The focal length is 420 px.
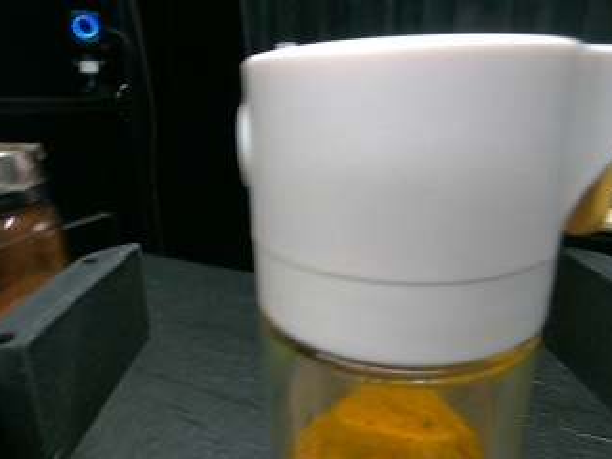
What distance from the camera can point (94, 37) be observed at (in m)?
1.055

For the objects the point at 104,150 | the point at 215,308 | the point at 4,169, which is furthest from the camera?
the point at 104,150

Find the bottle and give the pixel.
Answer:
[410,192]

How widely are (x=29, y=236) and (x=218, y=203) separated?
113.9 cm

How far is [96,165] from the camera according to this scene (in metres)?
1.162

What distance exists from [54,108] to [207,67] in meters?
0.398

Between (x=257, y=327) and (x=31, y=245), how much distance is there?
0.113 metres

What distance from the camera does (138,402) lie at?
0.169m

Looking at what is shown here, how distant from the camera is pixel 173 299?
0.252m

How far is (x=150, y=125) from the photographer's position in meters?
1.179

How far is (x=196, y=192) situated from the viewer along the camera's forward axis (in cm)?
126.5

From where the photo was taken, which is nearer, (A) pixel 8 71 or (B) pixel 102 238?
(B) pixel 102 238

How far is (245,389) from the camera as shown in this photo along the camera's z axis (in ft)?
0.570

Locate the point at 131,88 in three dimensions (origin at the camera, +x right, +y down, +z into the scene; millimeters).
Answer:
(-476, -383, 1130)

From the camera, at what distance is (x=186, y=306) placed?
0.243 m

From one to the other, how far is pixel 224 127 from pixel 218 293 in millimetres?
1007

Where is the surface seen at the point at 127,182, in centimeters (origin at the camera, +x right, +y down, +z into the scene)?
(-53.1, -13.9, 123.6)

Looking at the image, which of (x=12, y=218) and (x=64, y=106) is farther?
(x=64, y=106)
